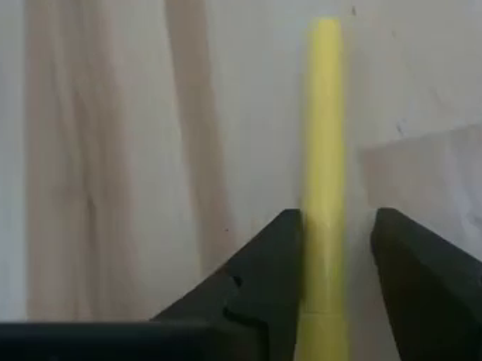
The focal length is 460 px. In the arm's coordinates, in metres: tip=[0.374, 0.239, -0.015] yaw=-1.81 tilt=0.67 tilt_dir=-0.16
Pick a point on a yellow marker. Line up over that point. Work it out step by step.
Yellow marker: at (324, 140)
Spot straight below the gripper: (343, 227)
Offset right in the picture ≈ -0.004 m
Offset up in the picture ≈ 0.022 m
Picture right, in the arm's axes = (cos(yaw), sin(yaw)) = (cos(-1.81), sin(-1.81)) = (-0.237, -0.972)
Picture up, in the arm's axes = (-sin(yaw), cos(yaw)) = (0.972, -0.237)
Move = offset right · picture right + offset up · picture up = -0.004 · (-0.237, -0.972) + 0.022 · (0.972, -0.237) = (0.022, -0.001) m
Target = tip + move = (0.374, 0.239) + (0.022, -0.001) = (0.396, 0.238) m
Length of the move = √(0.022² + (-0.001)²) = 0.022 m
Lined up before the move (within 0.02 m)? 0.022 ≥ 0.02, so no
